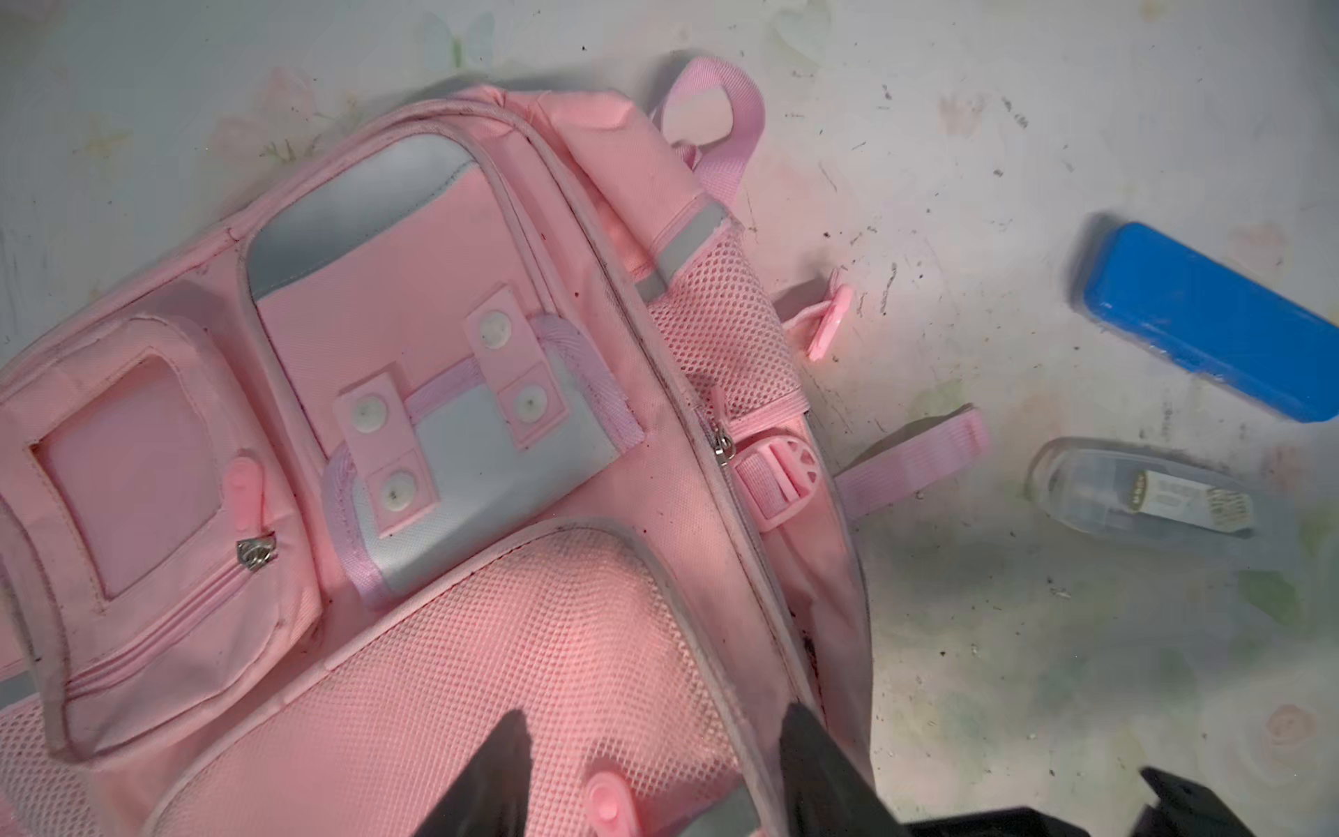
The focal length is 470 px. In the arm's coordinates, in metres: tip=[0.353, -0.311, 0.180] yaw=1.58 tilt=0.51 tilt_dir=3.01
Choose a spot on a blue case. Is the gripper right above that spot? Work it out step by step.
Blue case: pixel (1188, 323)
Going straight down, the gripper lands at: (634, 643)
Error right in the picture ≈ 0.312 m
Error up in the picture ≈ 0.125 m
Picture right, in the arm's axes = (cos(yaw), sin(yaw)) = (cos(1.58), sin(1.58)) = (-0.009, 1.000)
Picture up, in the arm's axes = (-sin(yaw), cos(yaw)) = (-1.000, -0.009)
Move = error right * picture right + error up * picture up = 0.312 * (-0.009, 1.000) + 0.125 * (-1.000, -0.009) = (-0.128, 0.311) m
New position = tip + move = (0.353, -0.311) + (-0.128, 0.311) = (0.225, 0.000) m
Distance to move = sqrt((-0.128)^2 + 0.311^2) = 0.336 m
Lined up (within 0.02 m)? 0.336 >= 0.02, so no
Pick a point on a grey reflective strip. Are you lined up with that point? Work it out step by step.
Grey reflective strip: pixel (392, 184)
Going straight down, the gripper lands at: (634, 643)
Error right in the picture ≈ -0.100 m
Error up in the picture ≈ 0.165 m
Picture right, in the arm's axes = (cos(yaw), sin(yaw)) = (cos(1.58), sin(1.58)) = (-0.009, 1.000)
Picture up, in the arm's axes = (-sin(yaw), cos(yaw)) = (-1.000, -0.009)
Move = error right * picture right + error up * picture up = -0.100 * (-0.009, 1.000) + 0.165 * (-1.000, -0.009) = (-0.164, -0.101) m
New position = tip + move = (0.353, -0.311) + (-0.164, -0.101) = (0.189, -0.412) m
Distance to move = sqrt((-0.164)^2 + (-0.101)^2) = 0.193 m
Lined up (within 0.02 m)? 0.193 >= 0.02, so no
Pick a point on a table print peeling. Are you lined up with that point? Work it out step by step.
Table print peeling: pixel (1071, 658)
Going straight down, the gripper lands at: (634, 643)
Error right in the picture ≈ 0.262 m
Error up in the picture ≈ -0.053 m
Picture right, in the arm's axes = (cos(yaw), sin(yaw)) = (cos(1.58), sin(1.58)) = (-0.009, 1.000)
Picture up, in the arm's axes = (-sin(yaw), cos(yaw)) = (-1.000, -0.009)
Move = error right * picture right + error up * picture up = 0.262 * (-0.009, 1.000) + (-0.053) * (-1.000, -0.009) = (0.051, 0.262) m
New position = tip + move = (0.353, -0.311) + (0.051, 0.262) = (0.404, -0.049) m
Distance to move = sqrt(0.051^2 + 0.262^2) = 0.267 m
Lined up (within 0.02 m)? 0.267 >= 0.02, so no
